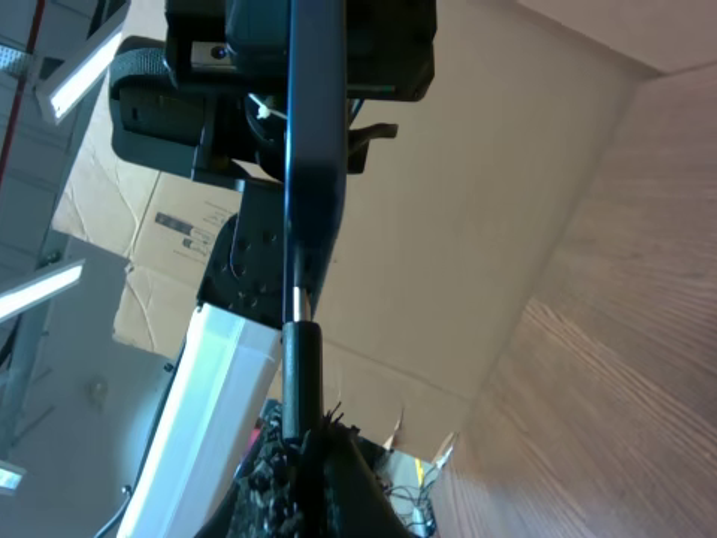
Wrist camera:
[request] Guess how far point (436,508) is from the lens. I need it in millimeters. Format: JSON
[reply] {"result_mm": 894}
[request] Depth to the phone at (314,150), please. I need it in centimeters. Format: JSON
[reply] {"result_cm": 6.5}
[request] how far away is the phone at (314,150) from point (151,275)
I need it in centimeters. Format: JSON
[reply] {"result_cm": 83.6}
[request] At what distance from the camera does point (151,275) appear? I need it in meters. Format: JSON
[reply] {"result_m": 0.821}
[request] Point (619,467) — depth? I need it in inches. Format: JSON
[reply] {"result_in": 21.0}
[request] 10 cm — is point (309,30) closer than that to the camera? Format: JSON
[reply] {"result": true}
